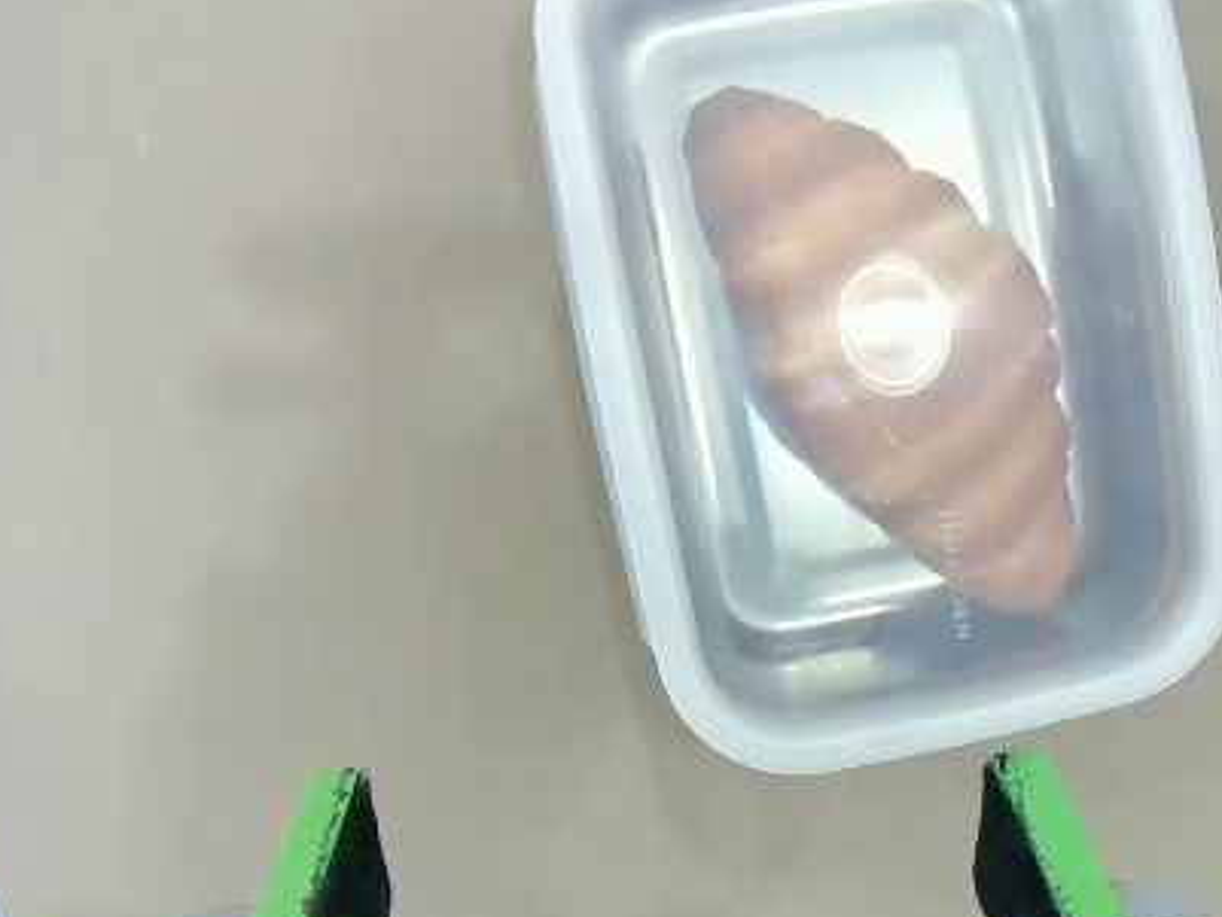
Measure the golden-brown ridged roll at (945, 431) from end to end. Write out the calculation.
Real size ≈ 14.1 cm
Edge pixels: (790, 102), (1031, 611)
Size in the image = √((1031 - 790)² + (611 - 102)²) = 563 px
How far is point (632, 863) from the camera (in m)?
0.311
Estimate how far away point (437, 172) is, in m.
0.271
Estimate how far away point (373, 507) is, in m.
0.287
